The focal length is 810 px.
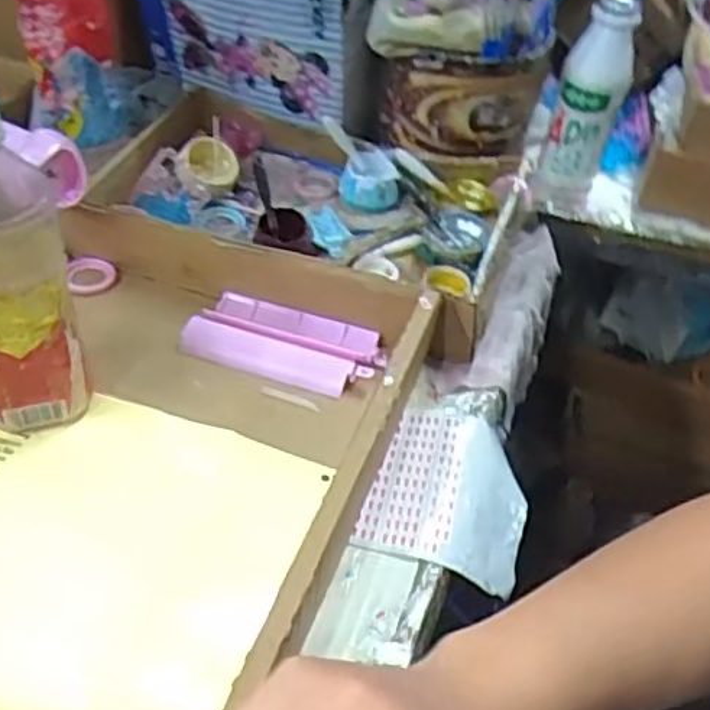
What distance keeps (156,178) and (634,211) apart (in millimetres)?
384

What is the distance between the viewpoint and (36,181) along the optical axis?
40.5cm

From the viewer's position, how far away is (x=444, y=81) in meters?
0.62

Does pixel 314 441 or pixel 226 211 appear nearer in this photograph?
pixel 314 441

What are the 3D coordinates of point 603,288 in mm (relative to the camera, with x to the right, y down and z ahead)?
(278, -74, 924)

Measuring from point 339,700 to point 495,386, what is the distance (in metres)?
0.32

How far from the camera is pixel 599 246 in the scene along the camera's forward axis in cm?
69.7

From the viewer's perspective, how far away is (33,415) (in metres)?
0.45

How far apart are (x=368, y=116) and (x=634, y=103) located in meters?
0.27

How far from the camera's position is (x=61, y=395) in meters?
0.45

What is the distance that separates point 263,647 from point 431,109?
44.8cm

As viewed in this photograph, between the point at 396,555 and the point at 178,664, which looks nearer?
the point at 178,664

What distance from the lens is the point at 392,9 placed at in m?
0.60

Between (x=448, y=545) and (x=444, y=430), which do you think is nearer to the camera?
(x=448, y=545)

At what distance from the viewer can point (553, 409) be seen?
89.9 centimetres

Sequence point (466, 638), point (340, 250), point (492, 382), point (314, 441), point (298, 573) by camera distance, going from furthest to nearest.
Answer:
1. point (340, 250)
2. point (492, 382)
3. point (314, 441)
4. point (298, 573)
5. point (466, 638)

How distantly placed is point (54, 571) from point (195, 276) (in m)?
0.24

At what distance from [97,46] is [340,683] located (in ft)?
1.58

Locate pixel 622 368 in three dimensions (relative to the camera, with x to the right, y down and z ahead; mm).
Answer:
(288, 15, 885)

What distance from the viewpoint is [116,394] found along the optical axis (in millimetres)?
484

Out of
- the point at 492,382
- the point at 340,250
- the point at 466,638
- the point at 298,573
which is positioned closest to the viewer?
the point at 466,638

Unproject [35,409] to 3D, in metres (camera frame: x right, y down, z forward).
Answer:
(-0.180, 0.031, 0.448)

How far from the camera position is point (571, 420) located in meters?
0.90
